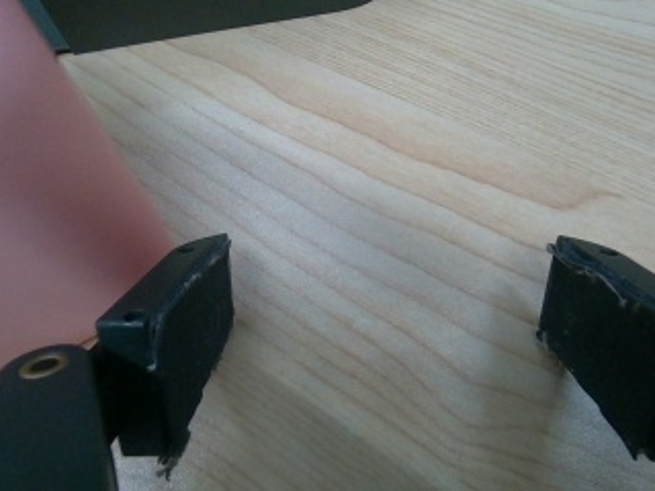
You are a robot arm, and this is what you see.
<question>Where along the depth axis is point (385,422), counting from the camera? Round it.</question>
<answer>The depth is 9cm.</answer>
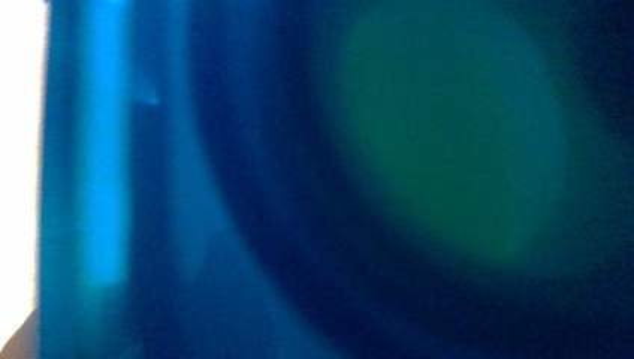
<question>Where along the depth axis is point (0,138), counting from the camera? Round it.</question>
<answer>The depth is 24cm.</answer>
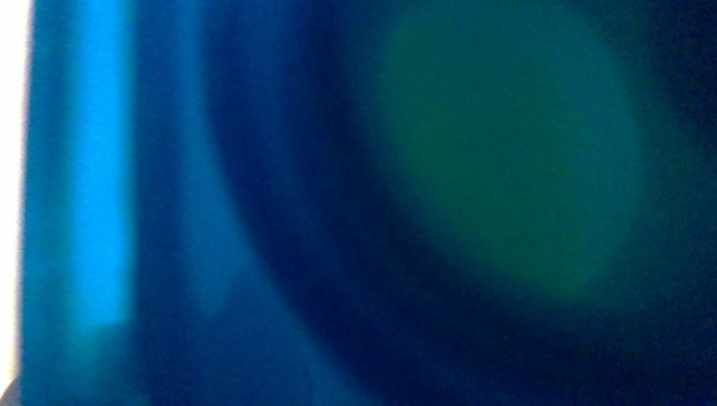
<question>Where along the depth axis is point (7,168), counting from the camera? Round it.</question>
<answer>The depth is 21cm.</answer>
